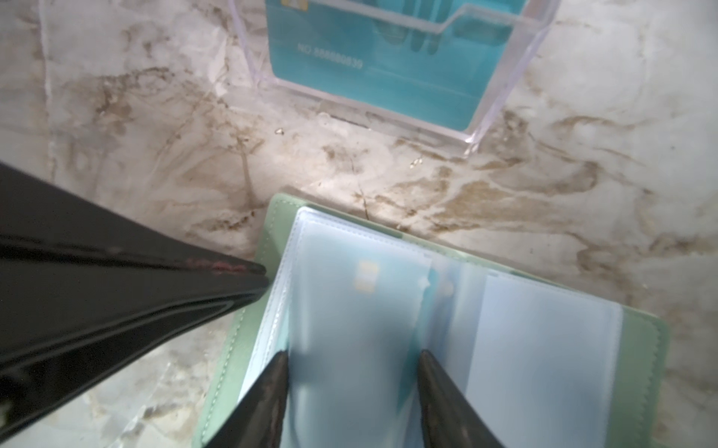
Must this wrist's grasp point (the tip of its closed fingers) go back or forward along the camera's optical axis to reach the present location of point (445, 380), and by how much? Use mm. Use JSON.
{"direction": "back", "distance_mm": 18}

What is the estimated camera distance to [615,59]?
0.358 feet

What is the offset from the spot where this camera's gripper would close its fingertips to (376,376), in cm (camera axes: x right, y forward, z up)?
(1.0, 0.0, -0.4)

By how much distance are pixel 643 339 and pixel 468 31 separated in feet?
0.405

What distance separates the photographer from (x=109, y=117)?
124mm

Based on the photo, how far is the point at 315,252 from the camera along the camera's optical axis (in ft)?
0.337

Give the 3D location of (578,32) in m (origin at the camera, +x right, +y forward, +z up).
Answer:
(0.100, 0.112, 0.079)

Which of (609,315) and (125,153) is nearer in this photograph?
(609,315)

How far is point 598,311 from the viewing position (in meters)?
0.097

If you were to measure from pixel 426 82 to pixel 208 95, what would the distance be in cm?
10.2

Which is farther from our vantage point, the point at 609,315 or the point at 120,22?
the point at 120,22

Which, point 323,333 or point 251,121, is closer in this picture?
point 323,333

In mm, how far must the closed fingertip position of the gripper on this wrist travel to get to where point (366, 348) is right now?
8

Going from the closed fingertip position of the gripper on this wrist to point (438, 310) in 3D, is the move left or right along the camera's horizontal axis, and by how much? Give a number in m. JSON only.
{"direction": "right", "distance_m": 0.034}

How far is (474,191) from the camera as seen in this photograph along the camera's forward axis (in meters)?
0.107

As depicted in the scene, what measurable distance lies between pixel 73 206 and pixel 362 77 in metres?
0.094

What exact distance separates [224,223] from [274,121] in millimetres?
49

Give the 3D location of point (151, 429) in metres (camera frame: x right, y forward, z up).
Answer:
(-0.086, 0.107, -0.083)

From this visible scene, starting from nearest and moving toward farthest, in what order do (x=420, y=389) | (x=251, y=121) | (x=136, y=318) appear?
(x=136, y=318) → (x=420, y=389) → (x=251, y=121)

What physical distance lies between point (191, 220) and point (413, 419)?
0.396 ft

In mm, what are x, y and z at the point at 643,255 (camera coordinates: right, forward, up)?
(115, 100, -13)

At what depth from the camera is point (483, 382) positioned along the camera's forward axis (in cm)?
9.4

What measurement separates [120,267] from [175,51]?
11.4 cm

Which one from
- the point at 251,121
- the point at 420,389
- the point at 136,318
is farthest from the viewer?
the point at 251,121

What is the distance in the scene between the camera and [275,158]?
116 millimetres

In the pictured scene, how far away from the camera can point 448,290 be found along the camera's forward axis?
0.098 meters

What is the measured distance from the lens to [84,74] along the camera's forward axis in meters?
0.128
